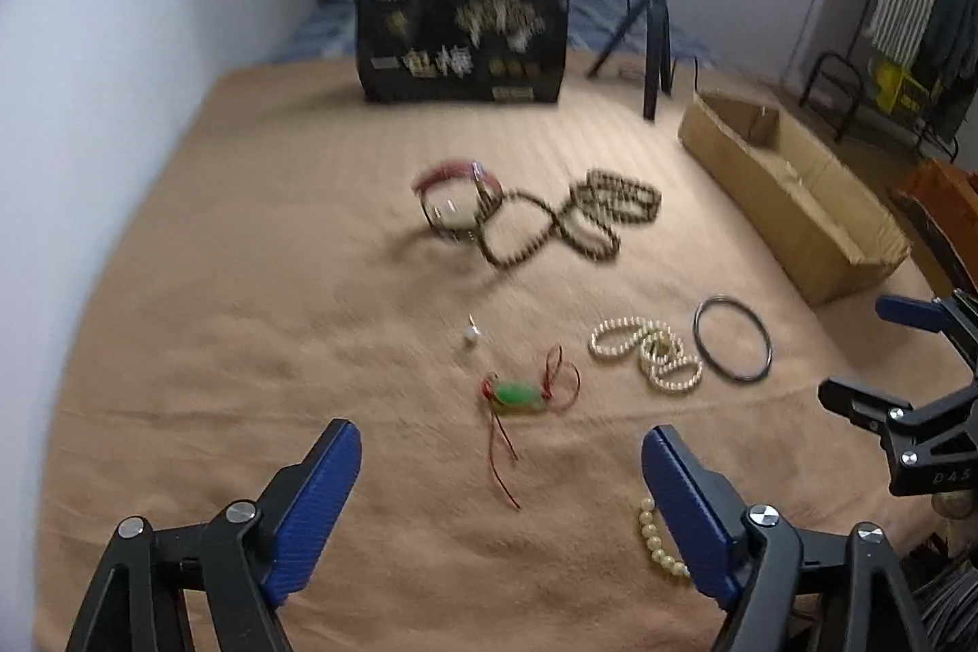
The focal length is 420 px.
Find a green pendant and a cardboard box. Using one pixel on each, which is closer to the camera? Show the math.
Green pendant: pixel (516, 395), depth ≈ 23.8 cm
Cardboard box: pixel (853, 237), depth ≈ 34.4 cm
Compare the depths: 23.8 < 34.4
Answer: green pendant
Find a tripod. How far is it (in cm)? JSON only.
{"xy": [652, 1], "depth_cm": 37.9}
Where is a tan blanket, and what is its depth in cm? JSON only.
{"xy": [277, 290], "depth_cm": 27.0}
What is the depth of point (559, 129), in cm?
41.5
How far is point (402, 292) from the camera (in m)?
0.275
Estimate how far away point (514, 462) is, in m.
0.217
